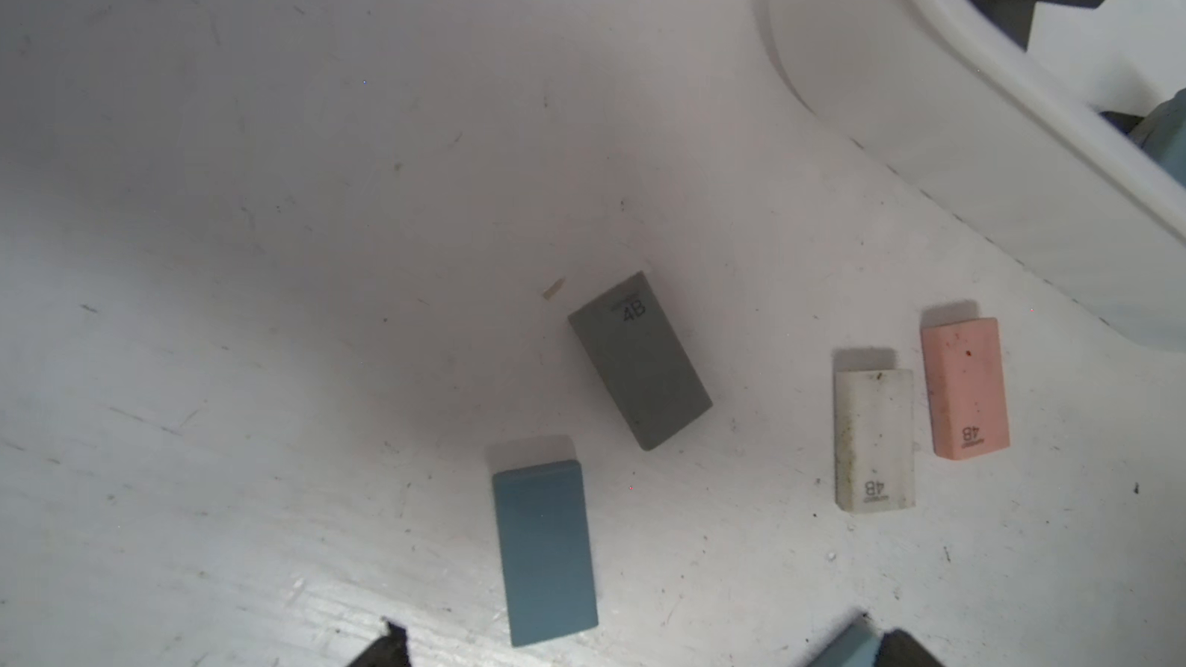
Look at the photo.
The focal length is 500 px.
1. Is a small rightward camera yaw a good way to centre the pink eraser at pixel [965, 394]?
Yes
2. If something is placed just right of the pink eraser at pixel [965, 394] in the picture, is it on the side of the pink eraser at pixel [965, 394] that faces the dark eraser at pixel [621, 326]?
No
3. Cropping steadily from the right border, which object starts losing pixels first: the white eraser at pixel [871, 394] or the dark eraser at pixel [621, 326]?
The white eraser
